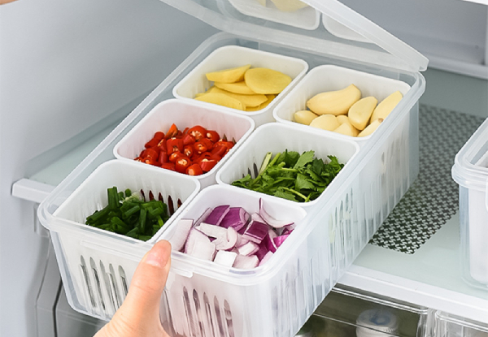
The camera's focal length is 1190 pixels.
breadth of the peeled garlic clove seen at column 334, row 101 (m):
0.02
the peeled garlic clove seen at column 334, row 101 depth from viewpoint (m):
0.97
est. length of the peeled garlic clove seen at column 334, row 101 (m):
0.04
